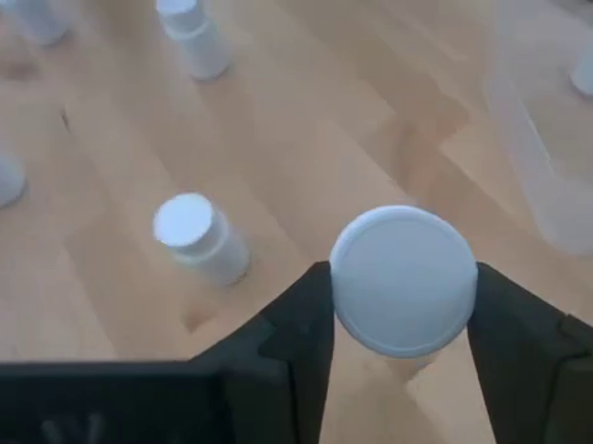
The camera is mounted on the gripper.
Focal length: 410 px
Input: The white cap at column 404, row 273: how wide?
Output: 3.4 centimeters
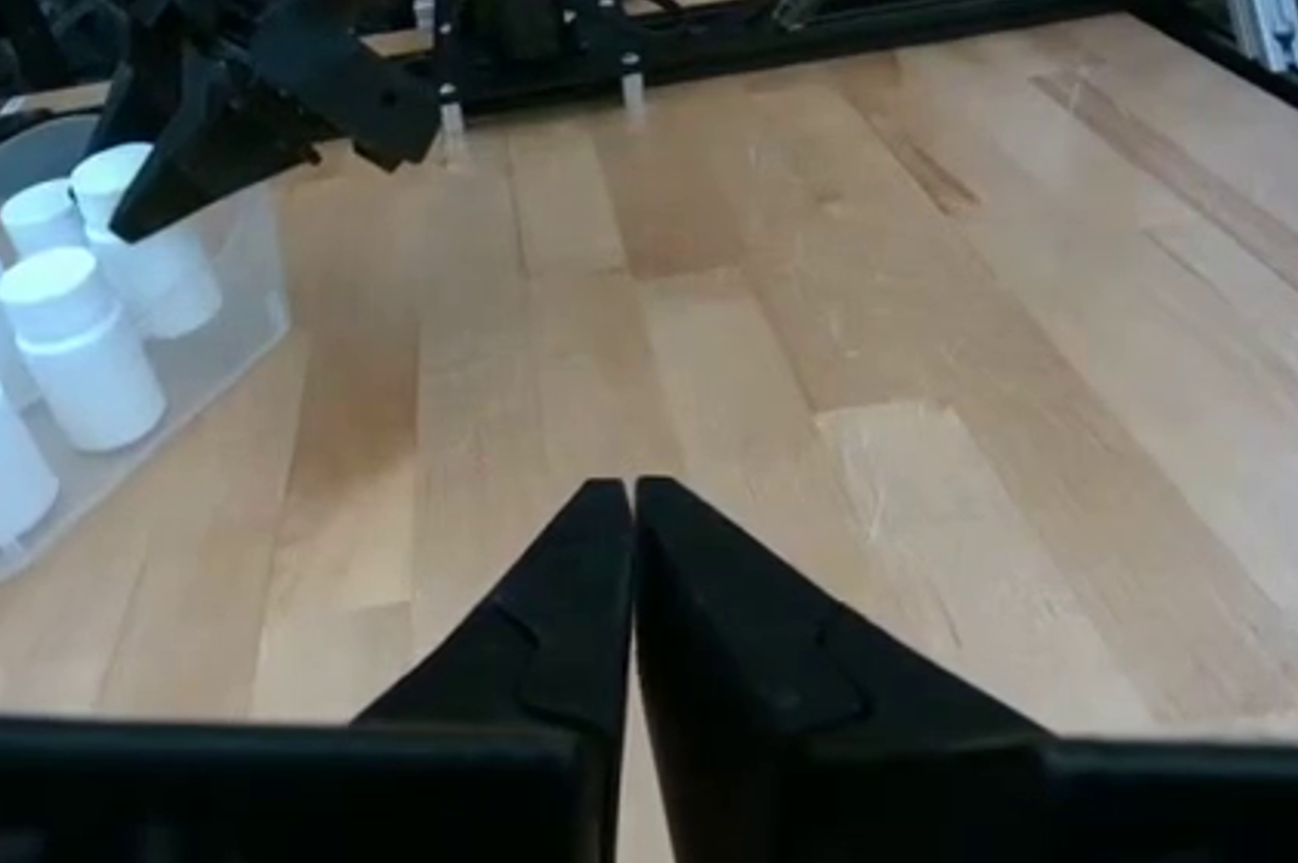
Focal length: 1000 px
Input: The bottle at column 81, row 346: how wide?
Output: 3.8 centimeters
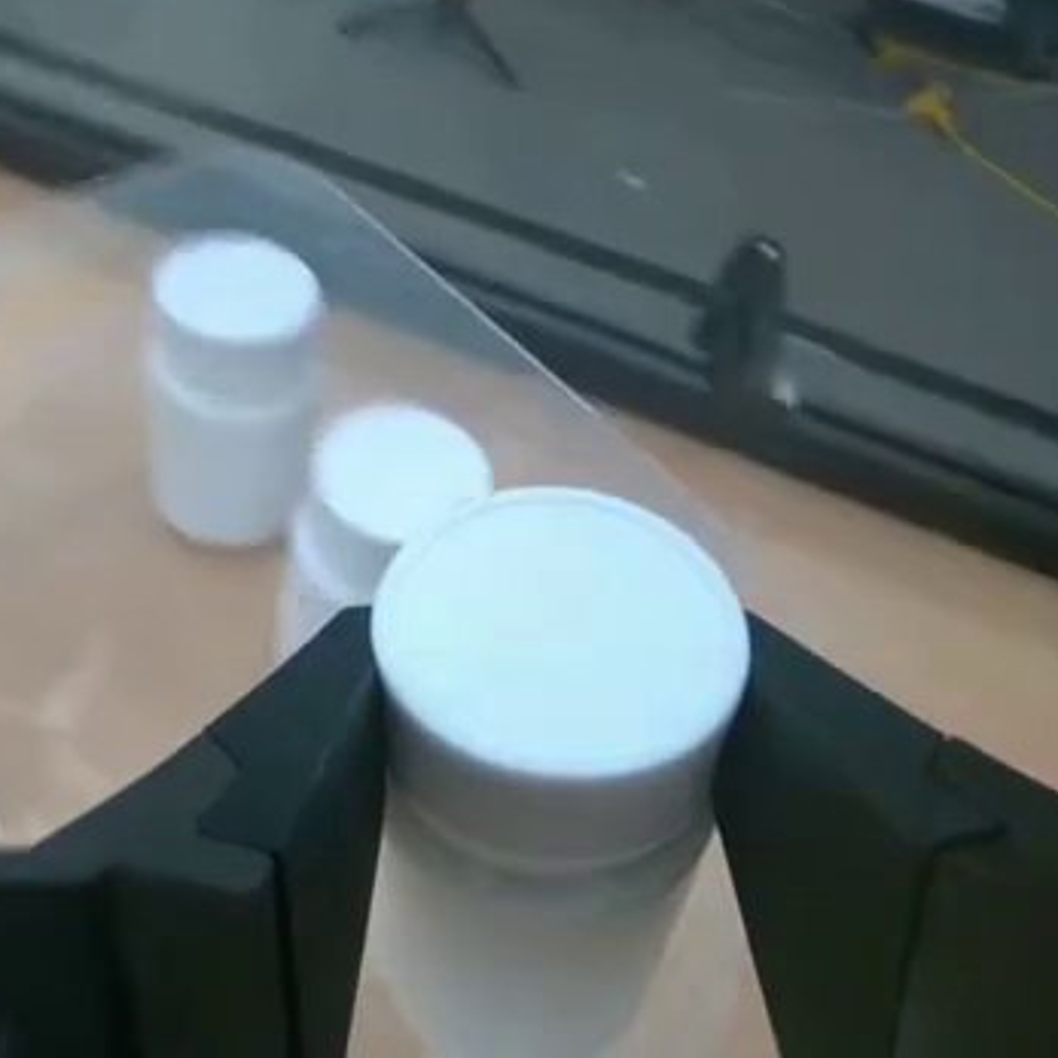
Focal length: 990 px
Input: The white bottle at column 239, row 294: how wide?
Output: 3.9 centimeters
